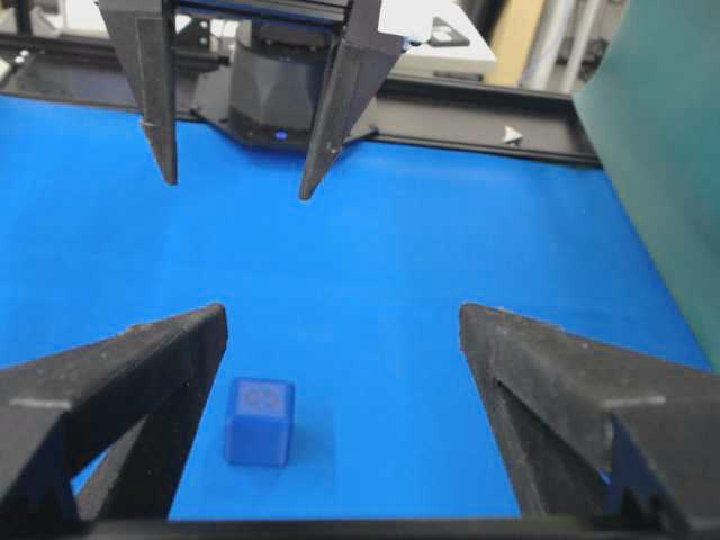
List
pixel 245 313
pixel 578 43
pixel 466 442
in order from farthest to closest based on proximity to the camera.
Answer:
pixel 578 43 > pixel 245 313 > pixel 466 442

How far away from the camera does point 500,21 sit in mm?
2244

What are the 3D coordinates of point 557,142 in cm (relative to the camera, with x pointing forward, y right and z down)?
(84.8, 23.4, -16.0)

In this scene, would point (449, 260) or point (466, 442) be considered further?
point (449, 260)

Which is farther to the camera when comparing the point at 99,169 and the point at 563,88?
the point at 563,88

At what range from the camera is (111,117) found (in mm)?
745

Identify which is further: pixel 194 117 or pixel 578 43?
pixel 578 43

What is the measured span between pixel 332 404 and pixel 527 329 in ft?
1.225

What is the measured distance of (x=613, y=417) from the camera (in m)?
0.094

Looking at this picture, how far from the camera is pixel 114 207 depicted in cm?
62.9

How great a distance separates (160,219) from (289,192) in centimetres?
12.4

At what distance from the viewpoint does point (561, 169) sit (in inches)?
31.32

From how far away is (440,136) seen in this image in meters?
0.820

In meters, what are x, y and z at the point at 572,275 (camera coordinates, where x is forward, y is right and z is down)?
(0.646, 0.191, -0.005)

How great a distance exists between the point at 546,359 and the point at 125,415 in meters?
0.065

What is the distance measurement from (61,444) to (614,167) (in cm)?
77.7

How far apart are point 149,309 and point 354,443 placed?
186mm

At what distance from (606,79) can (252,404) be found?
0.652 m

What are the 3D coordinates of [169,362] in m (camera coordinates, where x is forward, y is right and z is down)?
(0.127, -0.032, 0.014)

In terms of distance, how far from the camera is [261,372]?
0.506 metres

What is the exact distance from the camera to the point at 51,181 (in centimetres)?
64.5

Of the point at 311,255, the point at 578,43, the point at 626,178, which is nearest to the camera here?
the point at 311,255

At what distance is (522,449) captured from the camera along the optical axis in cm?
13.3
